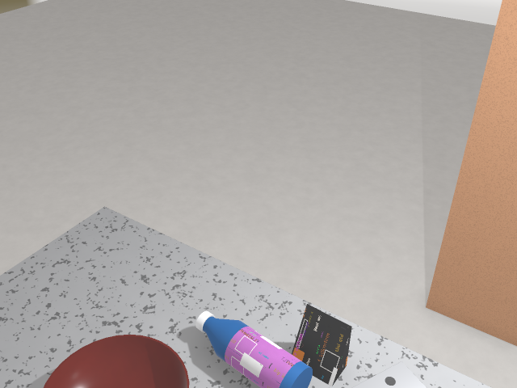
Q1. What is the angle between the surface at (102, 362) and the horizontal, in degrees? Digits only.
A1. 49

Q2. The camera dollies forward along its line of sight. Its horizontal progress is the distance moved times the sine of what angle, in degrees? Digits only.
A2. 55

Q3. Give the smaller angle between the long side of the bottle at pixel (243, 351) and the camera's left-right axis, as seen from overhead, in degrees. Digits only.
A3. 40

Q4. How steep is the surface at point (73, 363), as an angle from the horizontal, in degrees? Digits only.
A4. 67

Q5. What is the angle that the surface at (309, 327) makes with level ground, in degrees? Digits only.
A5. 63

